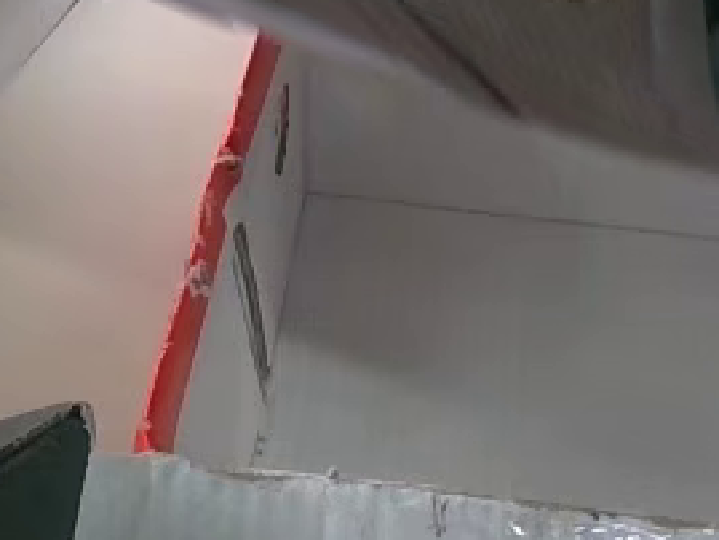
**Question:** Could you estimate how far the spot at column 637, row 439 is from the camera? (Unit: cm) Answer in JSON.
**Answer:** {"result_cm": 26.9}

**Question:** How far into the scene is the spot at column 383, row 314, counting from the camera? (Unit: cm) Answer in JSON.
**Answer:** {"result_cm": 29.2}

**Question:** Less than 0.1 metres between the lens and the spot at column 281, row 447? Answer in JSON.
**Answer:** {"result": false}

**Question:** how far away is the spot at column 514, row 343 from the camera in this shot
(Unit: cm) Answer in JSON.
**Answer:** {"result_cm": 28.8}

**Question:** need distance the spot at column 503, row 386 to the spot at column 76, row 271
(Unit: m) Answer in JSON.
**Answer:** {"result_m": 0.125}

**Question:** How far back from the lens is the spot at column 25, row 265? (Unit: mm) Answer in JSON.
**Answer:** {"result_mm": 303}

